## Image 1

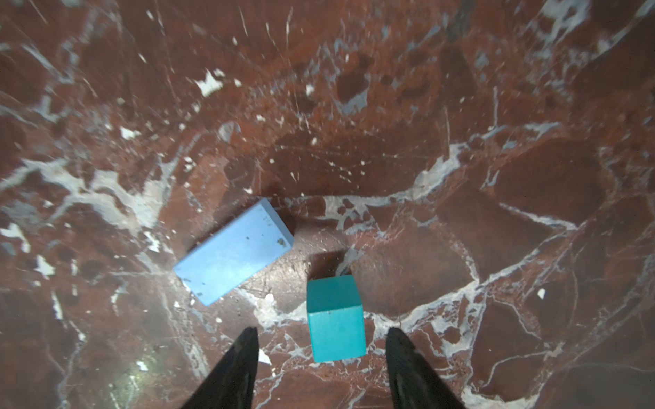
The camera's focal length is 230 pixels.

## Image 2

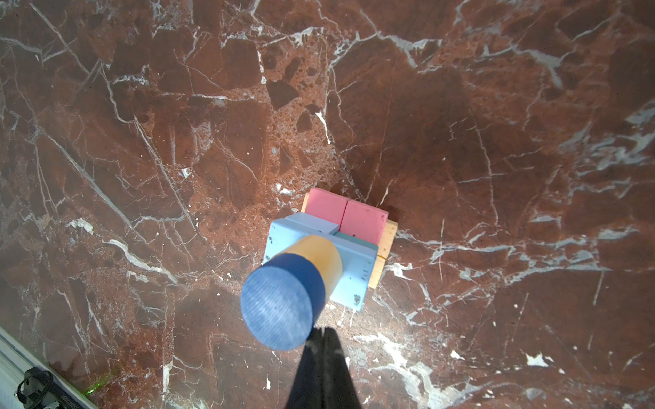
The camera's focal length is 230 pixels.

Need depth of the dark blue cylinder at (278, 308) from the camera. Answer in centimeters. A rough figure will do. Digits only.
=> 8
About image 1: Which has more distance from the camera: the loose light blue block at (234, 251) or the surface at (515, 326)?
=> surface at (515, 326)
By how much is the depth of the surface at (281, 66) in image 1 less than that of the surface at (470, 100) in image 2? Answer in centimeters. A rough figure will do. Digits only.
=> 5
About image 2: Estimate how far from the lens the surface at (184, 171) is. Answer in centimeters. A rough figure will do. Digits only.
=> 24
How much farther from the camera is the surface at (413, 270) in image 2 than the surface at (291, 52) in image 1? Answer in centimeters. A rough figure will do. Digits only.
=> 7
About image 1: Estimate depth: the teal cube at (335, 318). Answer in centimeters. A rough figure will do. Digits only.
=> 12
